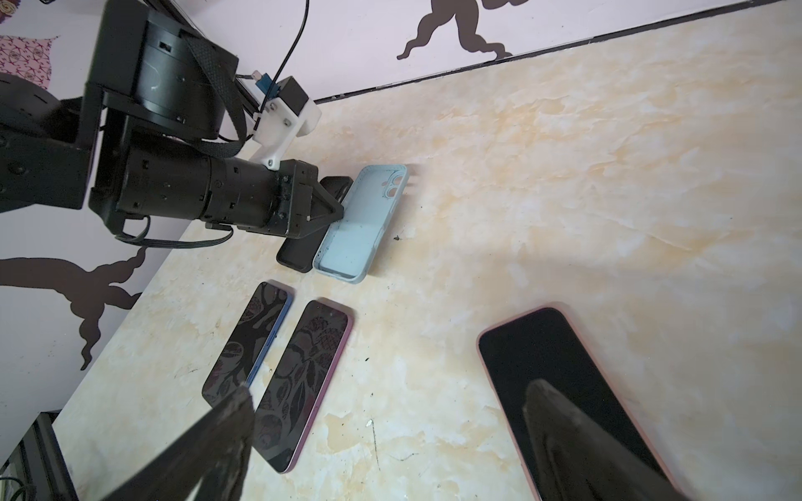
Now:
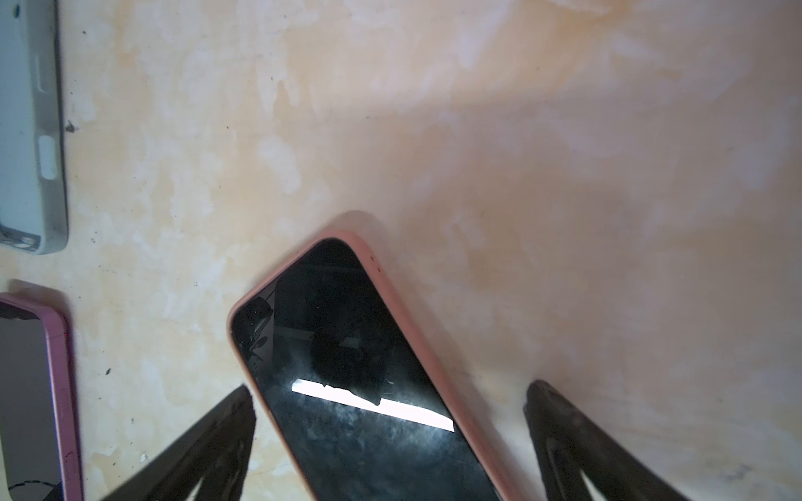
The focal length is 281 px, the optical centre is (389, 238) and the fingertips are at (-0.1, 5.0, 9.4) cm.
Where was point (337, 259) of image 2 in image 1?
[552, 318]
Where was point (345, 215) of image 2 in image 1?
[553, 302]
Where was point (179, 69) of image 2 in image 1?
[469, 228]
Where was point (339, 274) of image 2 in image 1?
[552, 326]
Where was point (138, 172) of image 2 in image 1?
[430, 262]
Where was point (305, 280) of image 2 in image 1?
[529, 326]
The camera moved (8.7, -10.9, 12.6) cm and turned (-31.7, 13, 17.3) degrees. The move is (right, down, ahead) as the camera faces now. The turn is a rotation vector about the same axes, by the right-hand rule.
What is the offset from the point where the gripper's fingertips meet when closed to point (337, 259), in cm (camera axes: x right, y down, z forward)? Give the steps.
Match in image 1: (552, 318)
Lens distortion: small
With the camera's turn undone = (552, 318) rotated by (31.7, -13, -17.3) degrees = (472, 119)
Parallax in y = 119 - 259 = -140 px
Pixels from centre = 119 - 238 = -119 px
Depth = (focal length · move down - pixels from centre · move ahead) / parallax = (281 · (-10.9) - (-119) · 12.6) / (-140) = (-3062.9 - (-1499.4)) / (-140) = -1563.5 / (-140) = 11.2 cm
Right of the camera = (x - centre x) · depth / focal length = (337 - 389) · 11.2 / 281 = -2.1 cm
Down from the camera = (y - centre y) · depth / focal length = (259 - 238) · 11.2 / 281 = 0.8 cm
Offset = (right, down, depth) - fingertips = (-2.1, 0.8, 11.2) - (-0.1, 5.0, 9.4) = (-2.0, -4.2, 1.8) cm
Between the fingers? no
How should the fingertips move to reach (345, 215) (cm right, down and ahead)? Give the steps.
Match in image 1: (553, 302)
Lens distortion: small
With the camera's turn undone = (553, 302) rotated by (31.7, -13, -17.3) degrees = (472, 103)
Parallax in x = 472 - 345 = 127 px
Pixels from centre = 472 - 389 = 83 px
Depth = (focal length · move right - pixels from centre · move ahead) / parallax = (281 · 8.7 - 83 · 12.6) / 127 = (2444.7 - 1045.8) / 127 = 1398.9 / 127 = 11.0 cm
Right of the camera = (x - centre x) · depth / focal length = (345 - 389) · 11.0 / 281 = -1.7 cm
Down from the camera = (y - centre y) · depth / focal length = (215 - 238) · 11.0 / 281 = -0.9 cm
Offset = (right, down, depth) - fingertips = (-1.7, -0.9, 11.0) - (-0.1, 5.0, 9.4) = (-1.6, -5.9, 1.6) cm
Between the fingers? no
